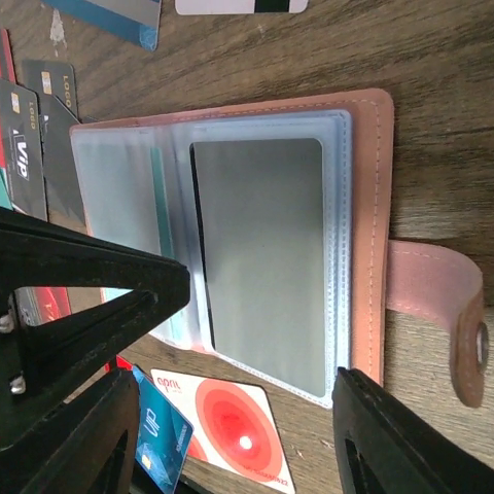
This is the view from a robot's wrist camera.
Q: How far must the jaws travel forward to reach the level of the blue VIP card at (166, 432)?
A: Something like 3.8in.
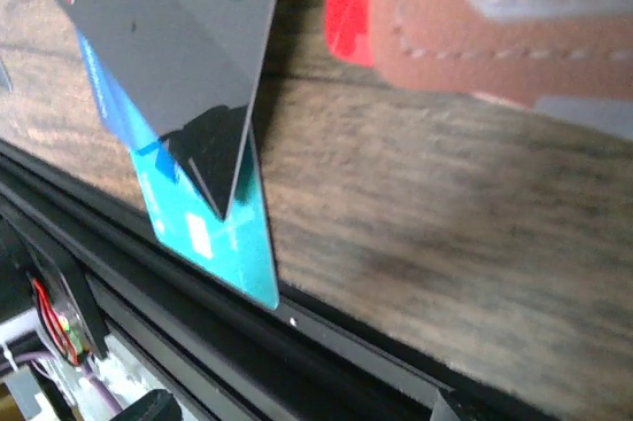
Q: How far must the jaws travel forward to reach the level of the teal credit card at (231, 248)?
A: Something like 0.8in.
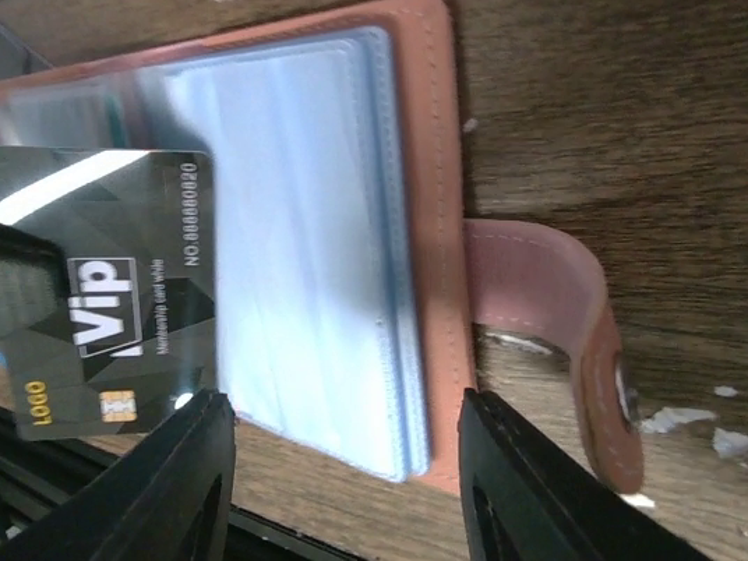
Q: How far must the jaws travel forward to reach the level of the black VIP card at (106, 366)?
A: Something like 1.6in.
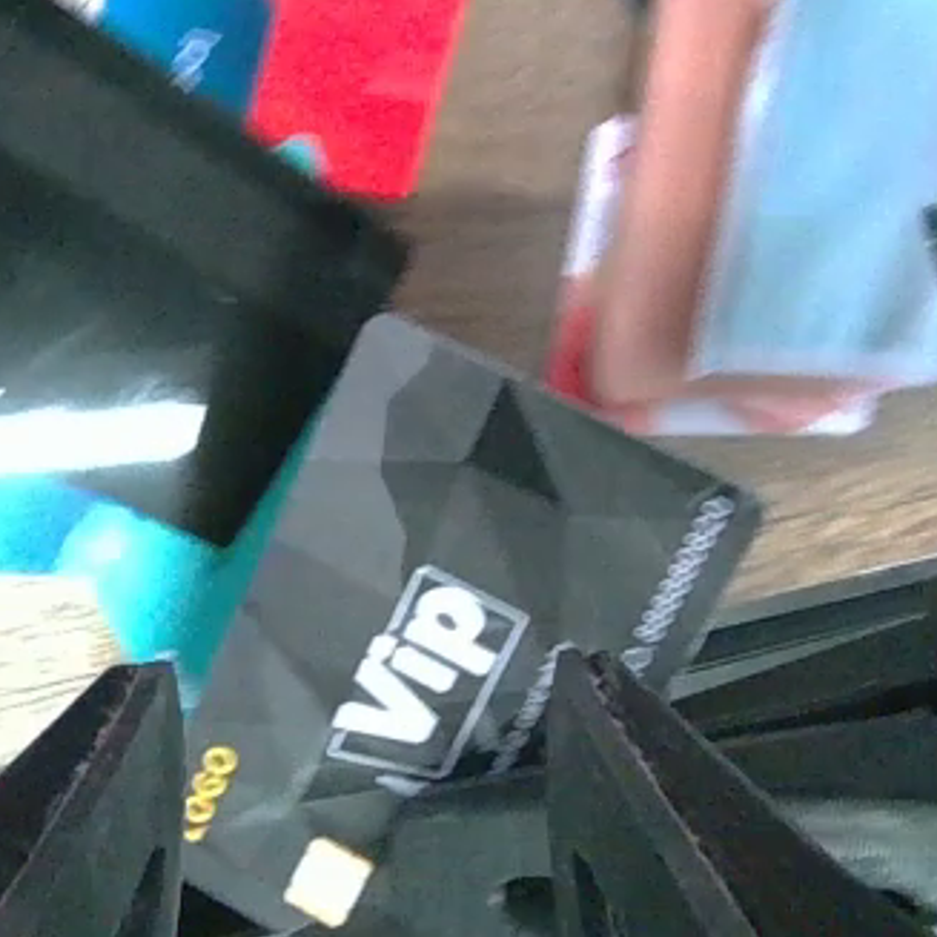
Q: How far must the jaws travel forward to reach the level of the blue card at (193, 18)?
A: Something like 3.0in.
